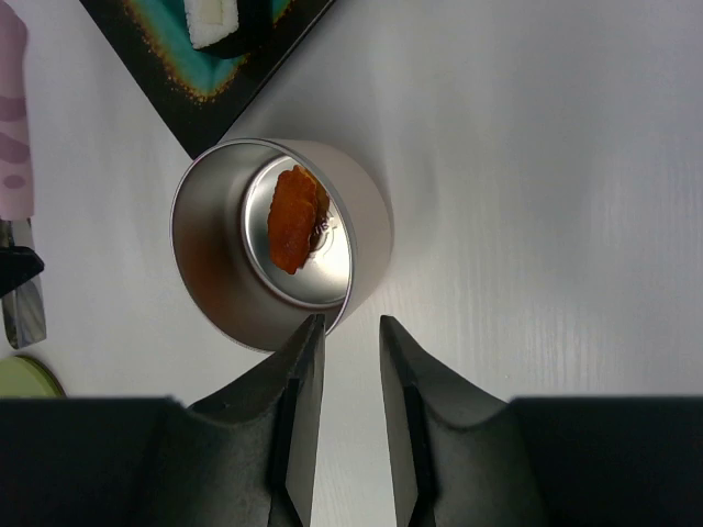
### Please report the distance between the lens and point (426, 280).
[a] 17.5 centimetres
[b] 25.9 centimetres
[b] 25.9 centimetres

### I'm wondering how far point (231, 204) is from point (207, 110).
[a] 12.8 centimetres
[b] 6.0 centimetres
[b] 6.0 centimetres

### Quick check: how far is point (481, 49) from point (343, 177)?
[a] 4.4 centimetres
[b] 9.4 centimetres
[b] 9.4 centimetres

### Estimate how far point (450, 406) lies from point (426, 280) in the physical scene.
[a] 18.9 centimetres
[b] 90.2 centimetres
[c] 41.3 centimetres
[a] 18.9 centimetres

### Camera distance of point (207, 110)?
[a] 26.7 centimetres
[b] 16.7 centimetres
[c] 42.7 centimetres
[a] 26.7 centimetres

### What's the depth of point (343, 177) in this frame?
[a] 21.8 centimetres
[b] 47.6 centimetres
[a] 21.8 centimetres

